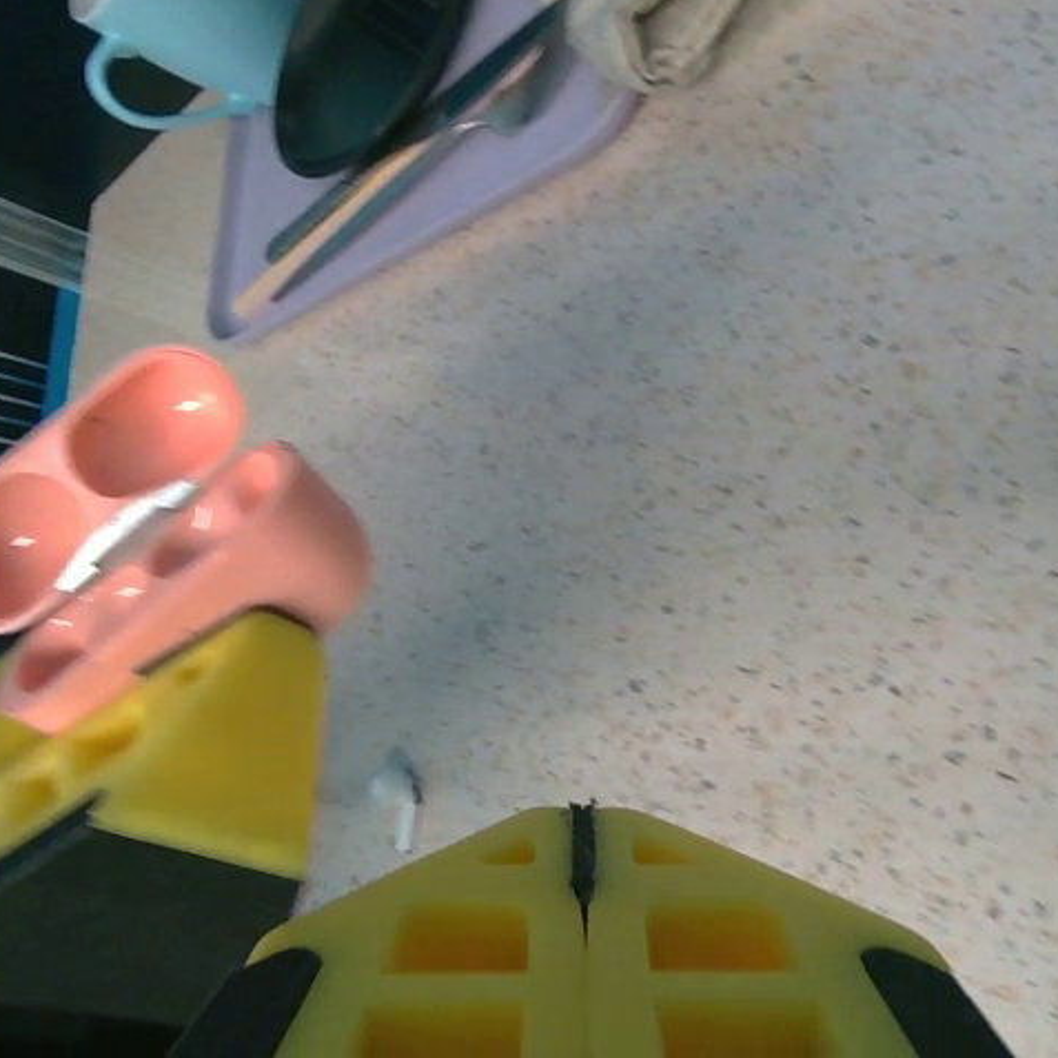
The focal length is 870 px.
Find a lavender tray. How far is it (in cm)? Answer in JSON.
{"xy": [462, 214], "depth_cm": 36.7}
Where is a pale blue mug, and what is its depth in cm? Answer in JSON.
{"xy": [196, 38], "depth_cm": 45.4}
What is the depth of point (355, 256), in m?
0.421
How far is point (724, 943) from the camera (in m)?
0.071
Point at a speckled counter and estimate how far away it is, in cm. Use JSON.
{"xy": [906, 438], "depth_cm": 23.1}
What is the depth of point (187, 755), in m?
0.124
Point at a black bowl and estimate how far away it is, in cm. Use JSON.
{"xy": [362, 72], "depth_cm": 43.4}
